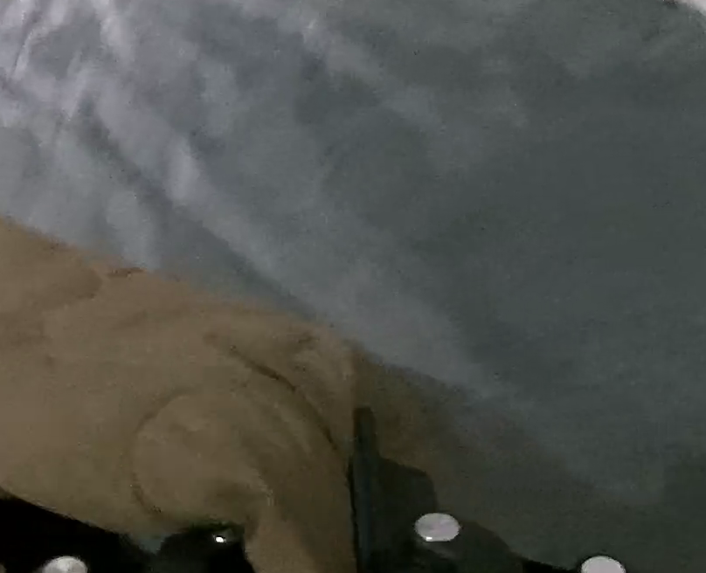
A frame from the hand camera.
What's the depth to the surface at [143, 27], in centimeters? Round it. 53
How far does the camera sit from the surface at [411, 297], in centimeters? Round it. 29
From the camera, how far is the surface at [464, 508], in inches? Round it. 8
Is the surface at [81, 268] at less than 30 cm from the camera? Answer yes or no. Yes
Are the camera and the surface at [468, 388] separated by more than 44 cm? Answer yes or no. No
